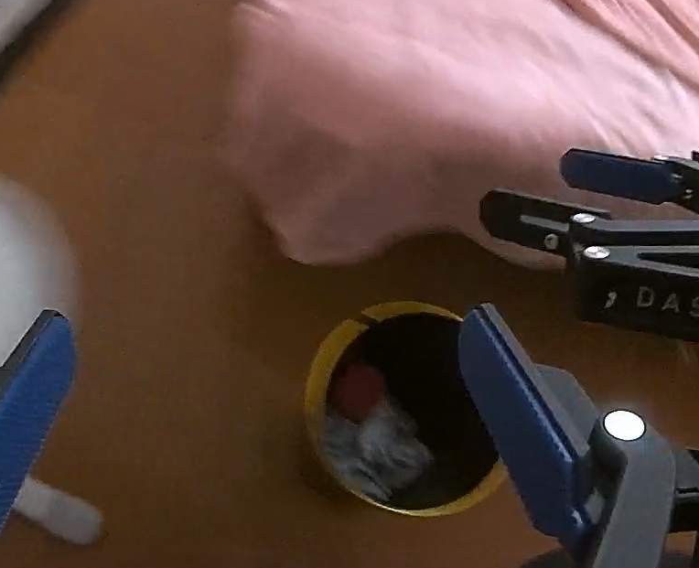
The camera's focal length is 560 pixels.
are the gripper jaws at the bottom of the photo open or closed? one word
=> open
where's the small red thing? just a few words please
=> inside the round yellow-rimmed container
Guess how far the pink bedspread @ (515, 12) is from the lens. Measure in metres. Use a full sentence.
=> The pink bedspread @ (515, 12) is at a depth of 0.722 m.
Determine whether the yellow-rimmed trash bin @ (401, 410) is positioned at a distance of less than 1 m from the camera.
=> yes
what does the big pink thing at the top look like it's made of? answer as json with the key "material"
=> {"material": "fabric"}
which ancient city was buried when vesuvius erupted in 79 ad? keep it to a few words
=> pompeii, in roman italy
